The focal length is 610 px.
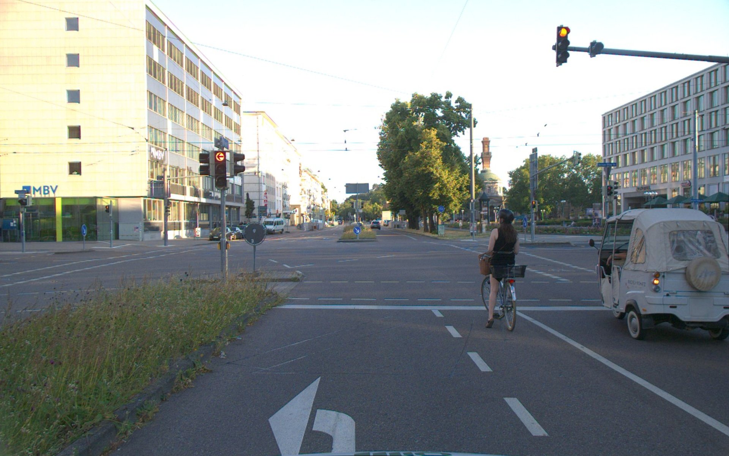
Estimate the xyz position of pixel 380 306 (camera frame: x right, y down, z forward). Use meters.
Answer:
(0.19, 1.48, 11.66)

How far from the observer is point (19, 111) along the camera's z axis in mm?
59220

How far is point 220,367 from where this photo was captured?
6494 mm

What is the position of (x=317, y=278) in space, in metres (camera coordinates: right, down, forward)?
(-1.52, 1.49, 17.58)

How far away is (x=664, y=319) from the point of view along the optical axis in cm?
863

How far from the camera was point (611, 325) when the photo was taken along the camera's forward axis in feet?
31.9

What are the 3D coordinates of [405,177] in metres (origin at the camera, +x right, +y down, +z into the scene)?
(3.76, -4.84, 66.52)

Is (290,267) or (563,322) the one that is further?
(290,267)

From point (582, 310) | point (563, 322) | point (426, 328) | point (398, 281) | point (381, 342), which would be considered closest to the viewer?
point (381, 342)

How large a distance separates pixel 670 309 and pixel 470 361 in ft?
9.89

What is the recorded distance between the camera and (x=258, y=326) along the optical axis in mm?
9044

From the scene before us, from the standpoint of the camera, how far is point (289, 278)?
1666cm

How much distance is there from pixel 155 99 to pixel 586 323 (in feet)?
198

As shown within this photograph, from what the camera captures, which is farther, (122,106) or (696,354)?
(122,106)

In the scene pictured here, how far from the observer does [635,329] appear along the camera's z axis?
28.4 ft

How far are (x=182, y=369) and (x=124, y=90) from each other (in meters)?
59.3

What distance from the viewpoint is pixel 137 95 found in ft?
195

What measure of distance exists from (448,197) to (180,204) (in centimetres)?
3196

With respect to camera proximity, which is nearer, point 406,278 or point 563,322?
point 563,322

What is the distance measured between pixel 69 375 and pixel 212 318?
2941mm

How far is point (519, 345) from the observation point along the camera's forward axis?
788cm

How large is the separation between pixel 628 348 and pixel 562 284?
8.40 m

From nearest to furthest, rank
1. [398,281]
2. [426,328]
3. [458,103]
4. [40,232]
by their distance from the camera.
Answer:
1. [426,328]
2. [398,281]
3. [40,232]
4. [458,103]
